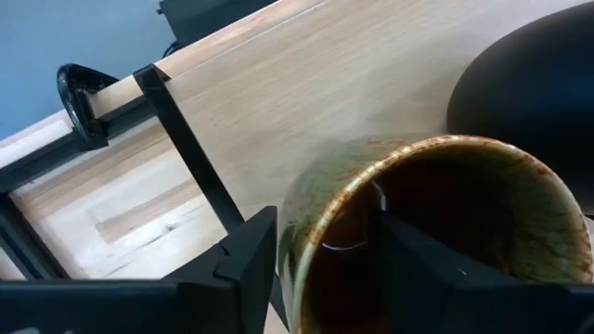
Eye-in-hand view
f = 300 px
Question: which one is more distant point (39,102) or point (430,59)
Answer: As for point (39,102) and point (430,59), the farther away is point (39,102).

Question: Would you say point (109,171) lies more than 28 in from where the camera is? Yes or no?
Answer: No

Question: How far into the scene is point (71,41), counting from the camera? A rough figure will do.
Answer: The depth at point (71,41) is 39 in.

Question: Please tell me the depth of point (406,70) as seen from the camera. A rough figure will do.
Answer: Point (406,70) lies at roughly 8 in from the camera.

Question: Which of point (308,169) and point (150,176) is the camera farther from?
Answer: For point (308,169) versus point (150,176), the deeper object is point (150,176).

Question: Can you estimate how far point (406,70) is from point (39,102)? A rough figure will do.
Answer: The direct distance between point (39,102) and point (406,70) works out to 49 in.

